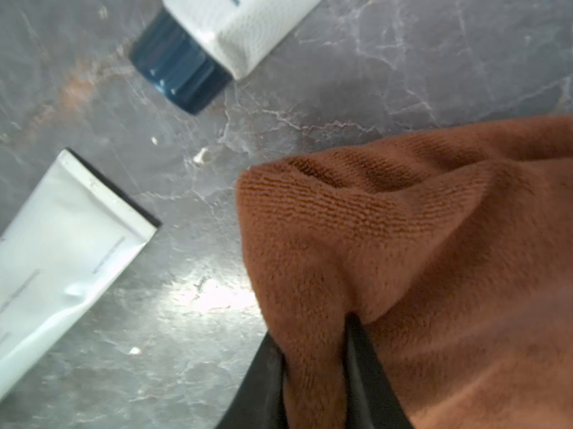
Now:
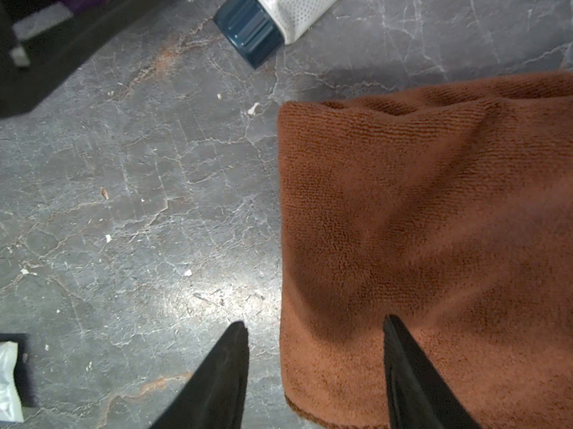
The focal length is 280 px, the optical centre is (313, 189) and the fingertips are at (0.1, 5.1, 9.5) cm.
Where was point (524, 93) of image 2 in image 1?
[527, 147]
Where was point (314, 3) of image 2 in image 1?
[270, 30]
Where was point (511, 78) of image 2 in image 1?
[510, 126]
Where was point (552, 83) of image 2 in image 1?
[557, 135]
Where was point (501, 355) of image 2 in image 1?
out of view
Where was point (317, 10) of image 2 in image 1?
[273, 38]
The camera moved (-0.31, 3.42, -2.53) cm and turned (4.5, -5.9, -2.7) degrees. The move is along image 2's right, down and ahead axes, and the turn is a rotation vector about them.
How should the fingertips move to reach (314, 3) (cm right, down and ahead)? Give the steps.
In image 1: (270, 30)
Lens distortion: small
With the camera's turn undone = (270, 30) rotated by (-4.5, 5.9, 2.7) degrees = (307, 58)
Shift in y = 58 - 3 = 55 px
Pixels from centre = 58 - 189 = -131 px
Depth = (focal length * move down - pixels from centre * move ahead) / shift = (280 * 3.42 - (-131) * (-2.53)) / 55 = (957.6 - 331.43) / 55 = 626.17 / 55 = 11.4 cm
Right of the camera ≈ 0.1 cm
Down from the camera ≈ -7.1 cm
From the fingertips = (right, down, depth) - fingertips = (0.1, -7.1, 11.4) - (0.1, 5.1, 9.5) = (0.0, -12.2, 1.9) cm
If I closed now, would that point be between the fingertips? no
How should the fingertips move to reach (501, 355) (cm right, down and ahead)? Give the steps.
In image 1: out of view, so can't triangulate
Estimated depth ≈ 11.9 cm
Right of the camera ≈ 8.0 cm
Down from the camera ≈ 6.6 cm
From the fingertips = (right, down, depth) - fingertips = (8.0, 6.6, 11.9) - (0.1, 5.1, 9.5) = (7.9, 1.5, 2.4) cm
If I closed now, would that point be between the fingertips? no
